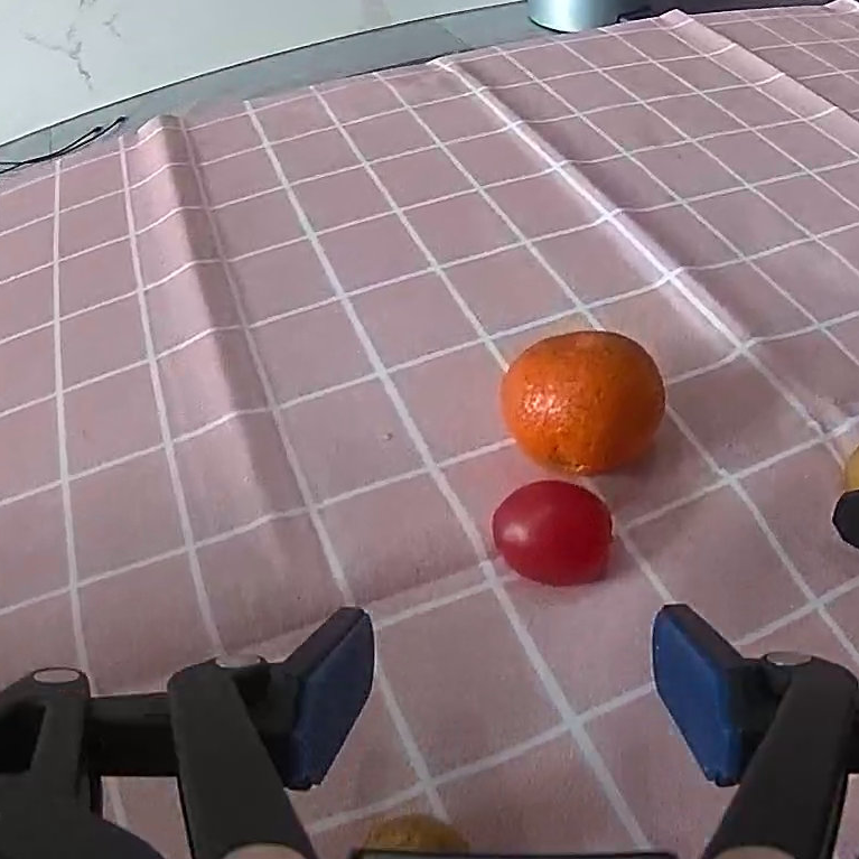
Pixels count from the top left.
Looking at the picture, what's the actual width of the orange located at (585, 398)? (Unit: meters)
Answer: Best guess: 0.046 m.
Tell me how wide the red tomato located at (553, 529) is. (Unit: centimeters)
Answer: Something like 3.2 cm.
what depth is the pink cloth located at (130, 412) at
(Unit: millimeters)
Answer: It's roughly 273 mm from the lens.
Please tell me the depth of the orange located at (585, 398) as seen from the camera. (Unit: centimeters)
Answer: Around 22.7 cm.
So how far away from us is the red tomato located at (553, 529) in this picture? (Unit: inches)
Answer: 8.6 in or so.
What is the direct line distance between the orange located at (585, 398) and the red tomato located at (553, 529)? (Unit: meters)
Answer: Close to 0.037 m.
